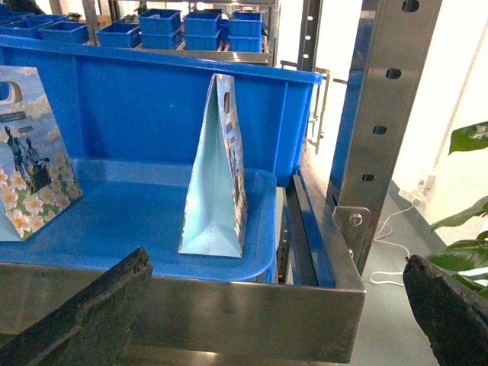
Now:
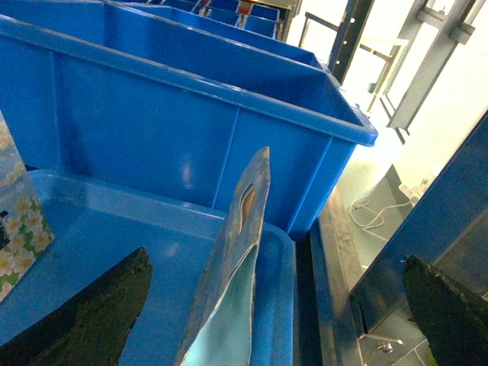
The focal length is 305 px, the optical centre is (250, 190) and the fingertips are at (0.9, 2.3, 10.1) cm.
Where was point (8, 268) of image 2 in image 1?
[51, 200]
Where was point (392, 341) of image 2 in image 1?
[359, 208]
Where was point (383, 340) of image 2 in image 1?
[352, 209]
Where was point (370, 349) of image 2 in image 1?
[343, 220]
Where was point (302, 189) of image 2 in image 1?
[276, 131]
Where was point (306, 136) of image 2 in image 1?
[268, 86]
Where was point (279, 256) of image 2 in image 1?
[263, 184]
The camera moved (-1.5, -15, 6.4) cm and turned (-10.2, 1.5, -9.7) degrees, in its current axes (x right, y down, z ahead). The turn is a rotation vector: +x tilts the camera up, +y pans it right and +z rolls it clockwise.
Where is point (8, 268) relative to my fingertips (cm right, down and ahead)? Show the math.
Match in image 1: (51, 200)
Lens distortion: small
Without the rotation = (51, 200) rotated by (10.2, -1.5, 9.7) degrees = (41, 109)
Parallax in y = 109 - 268 = -159 px
Pixels from centre = 109 - 190 = -81 px
Depth = (focal length * move down - pixels from centre * move ahead) / parallax = (305 * (-15) - (-81) * 6.4) / (-159) = (-4575 - (-518.4)) / (-159) = -4056.6 / (-159) = 25.5 cm
Right of the camera ~ -20.4 cm
Down from the camera ~ 6.5 cm
Offset = (right, down, depth) - fingertips = (-20.4, 6.5, 25.5) - (0.9, 2.3, 10.1) = (-21.3, 4.2, 15.4) cm
If I closed now, would that point be between the fingertips? no
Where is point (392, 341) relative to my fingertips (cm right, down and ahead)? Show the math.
Match in image 1: (359, 208)
Lens distortion: small
Without the rotation = (359, 208) rotated by (10.2, -1.5, 9.7) degrees = (350, 171)
Parallax in y = 171 - 341 = -170 px
Pixels from centre = 171 - 190 = -19 px
Depth = (focal length * move down - pixels from centre * move ahead) / parallax = (305 * (-15) - (-19) * 6.4) / (-170) = (-4575 - (-121.6)) / (-170) = -4453.4 / (-170) = 26.2 cm
Right of the camera = (x - centre x) * depth / focal length = (392 - 250) * 26.2 / 305 = 12.2 cm
Down from the camera = (y - centre y) * depth / focal length = (341 - 190) * 26.2 / 305 = 13.0 cm
Offset = (right, down, depth) - fingertips = (12.2, 13.0, 26.2) - (0.9, 2.3, 10.1) = (11.3, 10.7, 16.1) cm
If I closed now, would that point be between the fingertips? no
